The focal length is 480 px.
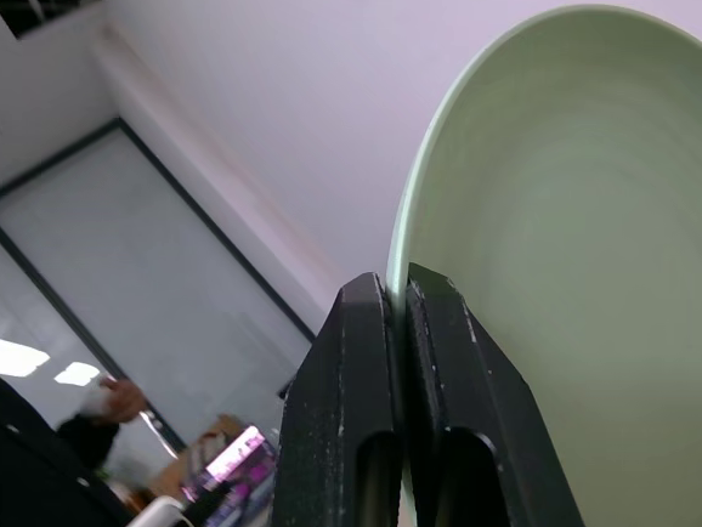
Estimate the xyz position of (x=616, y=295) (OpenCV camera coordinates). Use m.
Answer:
(0.075, 0.009, 0.136)

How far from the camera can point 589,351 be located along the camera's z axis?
12.8 cm

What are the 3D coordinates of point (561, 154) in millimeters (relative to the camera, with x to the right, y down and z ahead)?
(61, -31, 138)

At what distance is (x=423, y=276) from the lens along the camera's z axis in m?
0.08

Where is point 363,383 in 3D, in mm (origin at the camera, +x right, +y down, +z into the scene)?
(2, 16, 64)

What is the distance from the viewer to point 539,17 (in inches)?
4.56

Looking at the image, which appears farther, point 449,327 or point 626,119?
point 626,119

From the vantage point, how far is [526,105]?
12.7 centimetres

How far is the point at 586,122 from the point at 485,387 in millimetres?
108

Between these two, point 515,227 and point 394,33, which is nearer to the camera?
point 515,227

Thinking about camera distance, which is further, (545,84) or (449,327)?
(545,84)

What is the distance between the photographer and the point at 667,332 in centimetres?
14.0

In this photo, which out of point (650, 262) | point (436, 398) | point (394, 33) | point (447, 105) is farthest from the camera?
point (394, 33)

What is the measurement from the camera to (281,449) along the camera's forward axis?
6.1cm

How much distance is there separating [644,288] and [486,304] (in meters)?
0.06

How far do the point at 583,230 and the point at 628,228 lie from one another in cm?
1.9

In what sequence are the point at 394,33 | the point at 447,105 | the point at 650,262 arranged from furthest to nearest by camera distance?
1. the point at 394,33
2. the point at 650,262
3. the point at 447,105

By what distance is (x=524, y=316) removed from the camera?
0.12 m

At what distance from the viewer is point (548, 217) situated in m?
0.13

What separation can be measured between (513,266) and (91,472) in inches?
41.76

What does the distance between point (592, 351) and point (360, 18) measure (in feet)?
2.94

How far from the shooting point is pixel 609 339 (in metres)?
0.13

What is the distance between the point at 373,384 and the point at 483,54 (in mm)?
83
